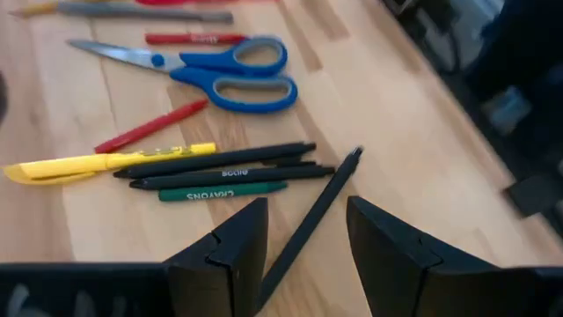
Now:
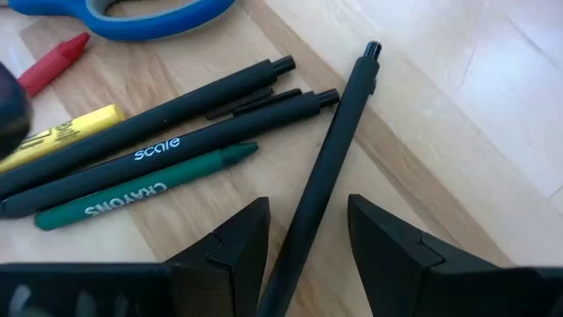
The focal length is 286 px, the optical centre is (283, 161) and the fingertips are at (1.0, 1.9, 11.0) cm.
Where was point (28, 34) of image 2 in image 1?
[170, 90]
